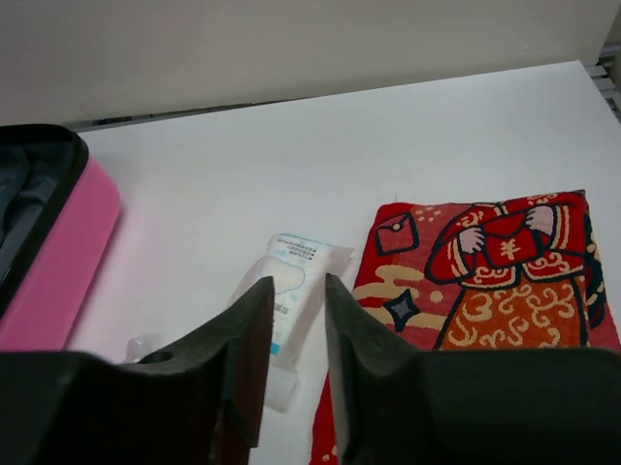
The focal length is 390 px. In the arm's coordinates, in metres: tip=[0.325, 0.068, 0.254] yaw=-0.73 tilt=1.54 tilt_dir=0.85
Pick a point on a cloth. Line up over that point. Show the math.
Cloth: at (499, 275)
Going straight down, the gripper lands at: (361, 420)
Error right in the picture ~ 0.131 m
Error up in the picture ~ 0.098 m
Picture right, in the arm's axes = (cos(yaw), sin(yaw)) = (cos(-0.73), sin(-0.73)) = (0.745, -0.667)
Picture up, in the arm's axes = (-sin(yaw), cos(yaw)) = (0.667, 0.745)
Move = error right * picture right + error up * picture up = 0.131 * (0.745, -0.667) + 0.098 * (0.667, 0.745) = (0.163, -0.014) m
Target = tip + move = (0.325, 0.068) + (0.163, -0.014) = (0.488, 0.054) m
Distance to move = sqrt(0.163**2 + (-0.014)**2) = 0.164 m
Lined up already (within 0.02 m)? 0.164 >= 0.02, so no
